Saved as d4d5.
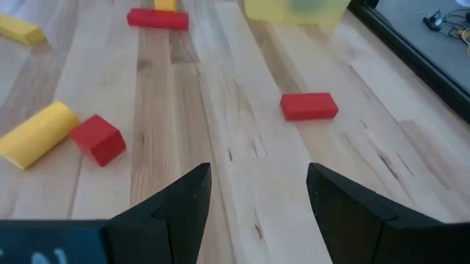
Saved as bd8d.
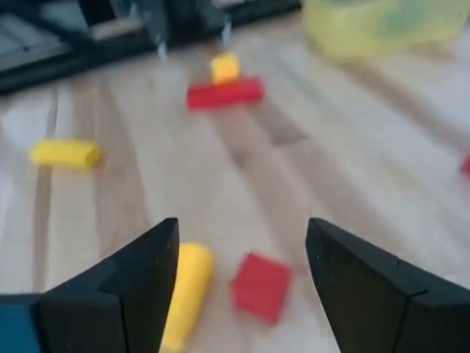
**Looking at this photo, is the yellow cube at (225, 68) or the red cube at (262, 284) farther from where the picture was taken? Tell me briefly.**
The yellow cube is more distant.

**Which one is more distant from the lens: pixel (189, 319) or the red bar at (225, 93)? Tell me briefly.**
Probably the red bar at (225, 93).

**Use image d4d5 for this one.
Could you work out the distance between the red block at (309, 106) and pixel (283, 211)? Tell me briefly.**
Estimated: 125 mm.

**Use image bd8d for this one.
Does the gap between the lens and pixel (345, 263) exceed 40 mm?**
Yes

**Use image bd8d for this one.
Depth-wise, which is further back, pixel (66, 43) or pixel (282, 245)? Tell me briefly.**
Pixel (66, 43) is deeper.

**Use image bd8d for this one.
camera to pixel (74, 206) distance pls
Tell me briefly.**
About 294 mm from the camera.

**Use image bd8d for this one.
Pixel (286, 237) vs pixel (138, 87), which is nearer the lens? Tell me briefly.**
Pixel (286, 237) is in front.

